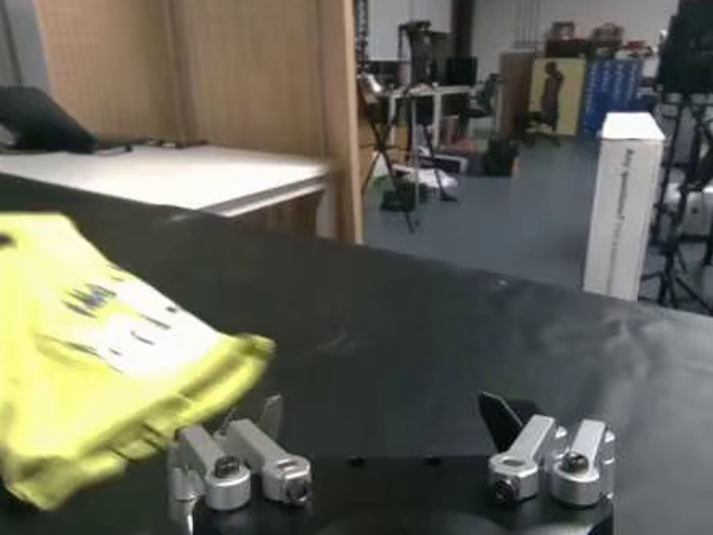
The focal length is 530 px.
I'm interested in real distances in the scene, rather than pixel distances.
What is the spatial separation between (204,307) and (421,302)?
0.229 m

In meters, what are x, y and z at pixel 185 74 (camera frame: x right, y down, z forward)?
(-0.699, -0.787, 2.176)

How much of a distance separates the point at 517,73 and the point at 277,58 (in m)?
5.506

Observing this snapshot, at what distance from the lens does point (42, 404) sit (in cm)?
33.7

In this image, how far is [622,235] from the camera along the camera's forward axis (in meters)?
1.113

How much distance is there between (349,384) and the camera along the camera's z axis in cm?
42.0

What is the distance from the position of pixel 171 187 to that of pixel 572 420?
3.211ft

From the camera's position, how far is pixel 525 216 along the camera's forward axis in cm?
381.5

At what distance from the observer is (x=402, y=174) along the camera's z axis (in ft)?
14.881

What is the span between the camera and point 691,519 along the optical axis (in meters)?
0.289

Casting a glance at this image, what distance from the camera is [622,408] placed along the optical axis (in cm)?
38.3

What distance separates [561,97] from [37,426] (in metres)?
7.137

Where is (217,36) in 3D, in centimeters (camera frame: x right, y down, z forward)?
(-44.7, -74.4, 171.7)

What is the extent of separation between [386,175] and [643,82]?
3853 mm

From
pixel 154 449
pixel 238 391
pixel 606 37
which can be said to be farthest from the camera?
pixel 606 37

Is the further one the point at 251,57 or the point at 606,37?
the point at 606,37

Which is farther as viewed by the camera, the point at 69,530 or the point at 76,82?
the point at 76,82

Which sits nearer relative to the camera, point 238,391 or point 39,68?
point 238,391

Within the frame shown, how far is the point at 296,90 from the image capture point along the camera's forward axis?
167.8 centimetres

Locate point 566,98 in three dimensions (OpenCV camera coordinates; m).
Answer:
(2.587, -2.076, 6.543)

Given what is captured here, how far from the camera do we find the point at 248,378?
1.378 feet

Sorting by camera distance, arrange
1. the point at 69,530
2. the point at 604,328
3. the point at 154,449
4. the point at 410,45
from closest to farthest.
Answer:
the point at 69,530 → the point at 154,449 → the point at 604,328 → the point at 410,45

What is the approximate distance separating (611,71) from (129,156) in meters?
6.431
